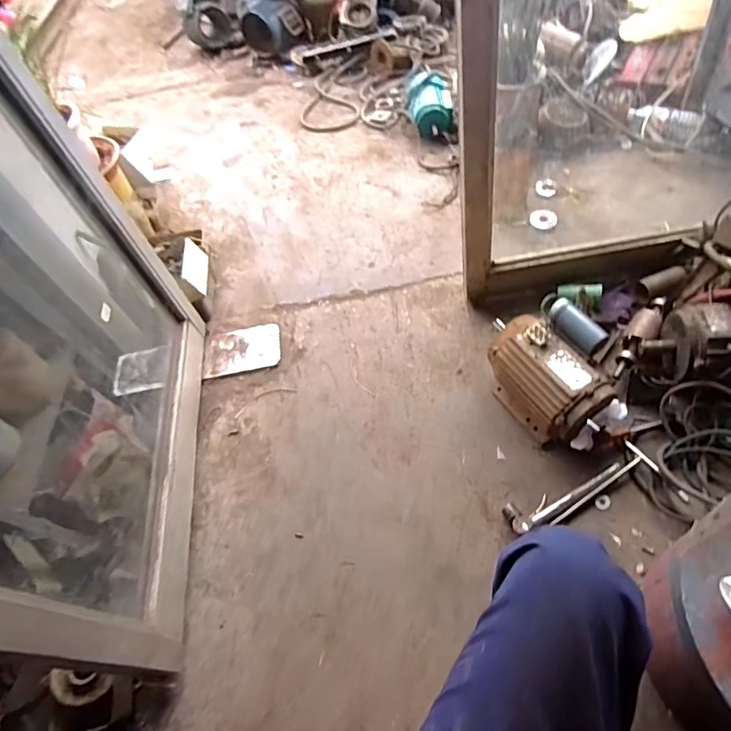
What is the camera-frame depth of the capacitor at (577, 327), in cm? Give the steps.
Opposite edges: (550, 306), (601, 348)
Actual size across the line of sight ≈ 13.1 cm
Size in pixels = √((601 - 550)² + (348 - 306)²) = 66 px
Focal length ≈ 500 px
Distance from the camera = focal length × actual size / size in pixels = 500 × 13.1 / 66 = 99.2 cm
